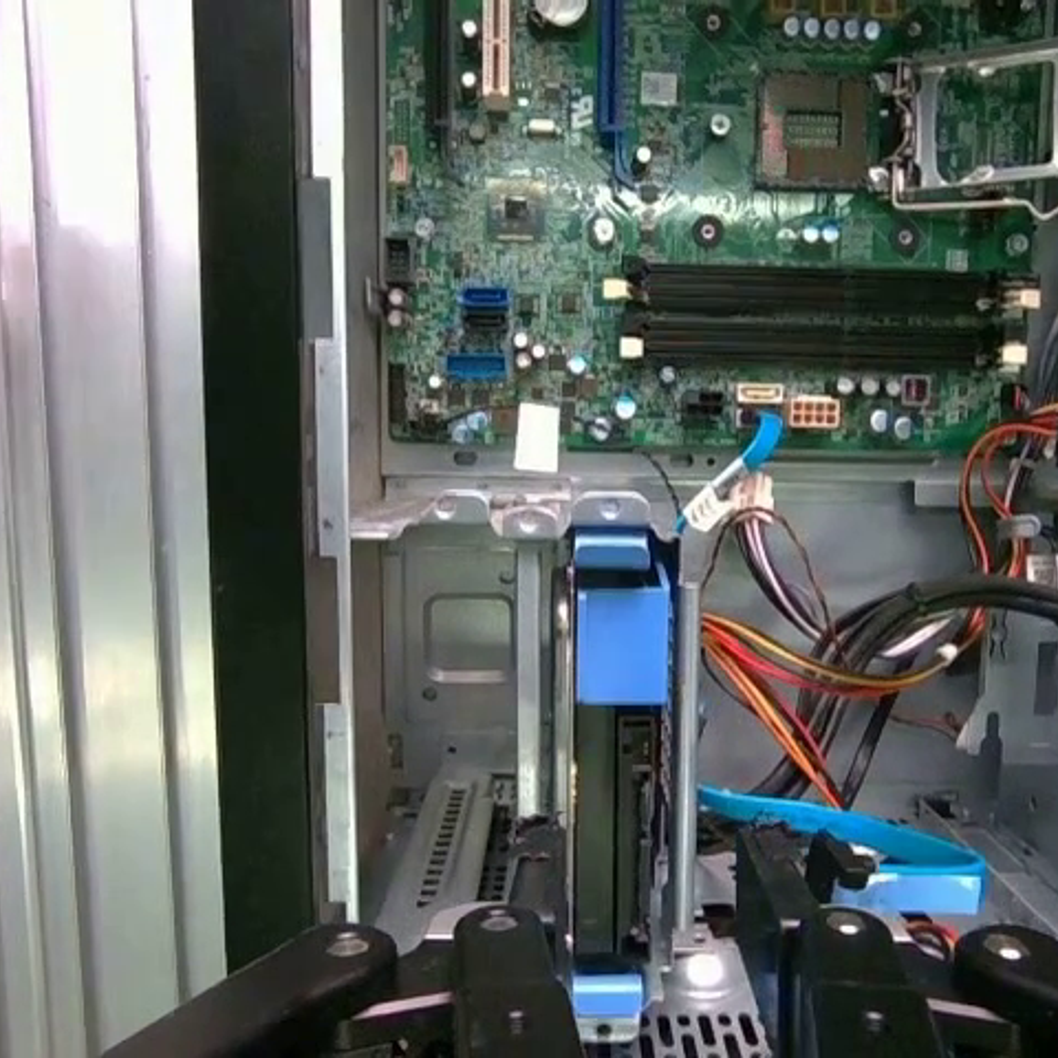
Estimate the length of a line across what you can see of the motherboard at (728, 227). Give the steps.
Actual size ~ 24.5 cm
Endpoints: (386, 227), (1032, 227)
Apparent size = 1032 - 386 = 646 px
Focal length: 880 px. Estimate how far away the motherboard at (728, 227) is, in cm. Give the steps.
Distance from the camera = focal length * actual size / apparent size = 880 * 24.5 / 646 = 33.4 cm
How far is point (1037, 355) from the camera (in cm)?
34.0
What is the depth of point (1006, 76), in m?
0.324
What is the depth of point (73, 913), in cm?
36.1
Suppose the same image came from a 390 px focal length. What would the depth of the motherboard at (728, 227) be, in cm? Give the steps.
Distance from the camera = focal length * actual size / apparent size = 390 * 24.5 / 646 = 14.8 cm
